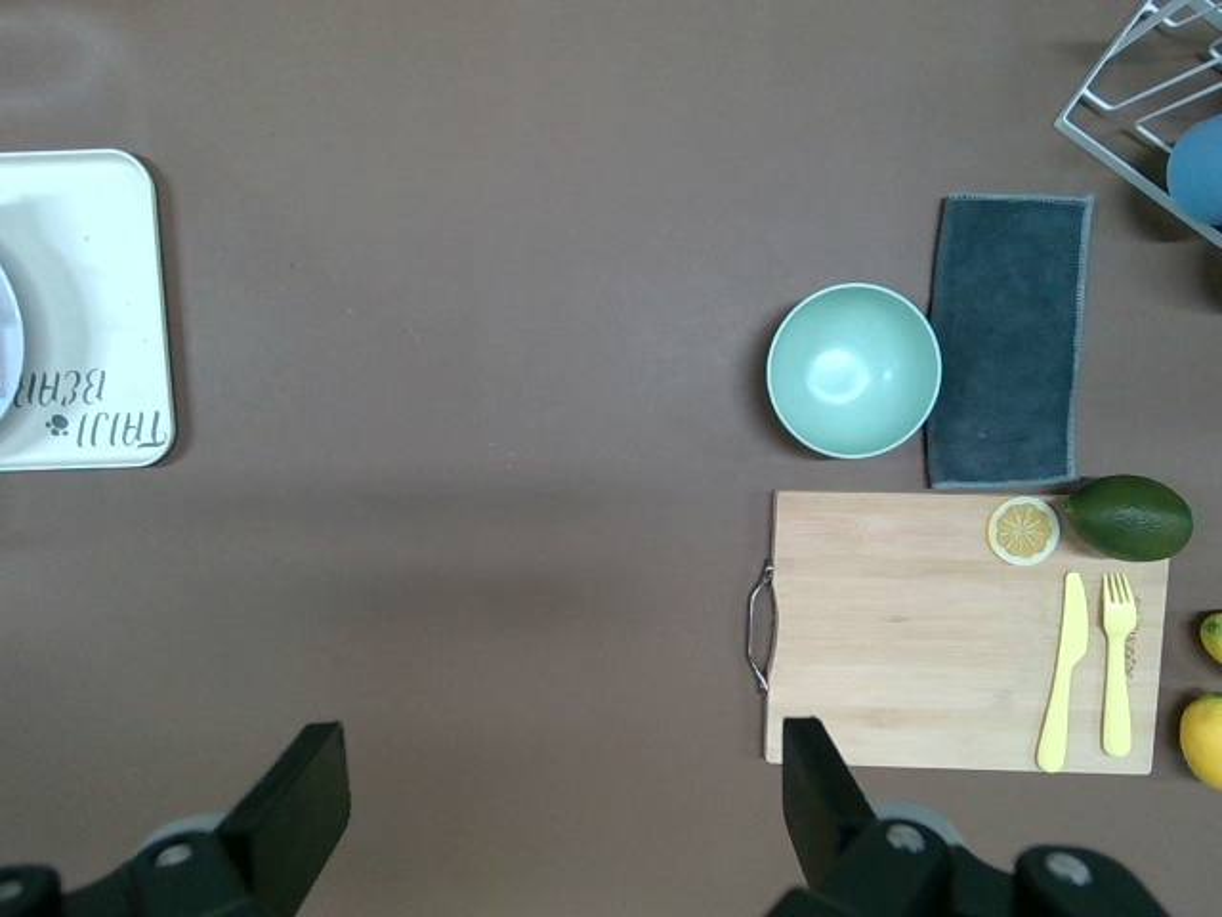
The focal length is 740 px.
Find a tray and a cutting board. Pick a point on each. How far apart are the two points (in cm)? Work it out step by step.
Tray: pixel (79, 209), depth ≈ 61.9 cm
Cutting board: pixel (913, 640), depth ≈ 62.1 cm
Offset in the image plane ≈ 79.5 cm
Depth offset = 62.1 - 61.9 = 0.2 cm
Straight-line distance = sqrt(offset in the image plane^2 + depth offset^2) = sqrt(79.5^2 + 0.2^2) = 79.5 cm
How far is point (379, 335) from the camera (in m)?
0.623
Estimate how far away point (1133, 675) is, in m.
0.618
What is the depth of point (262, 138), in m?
0.611
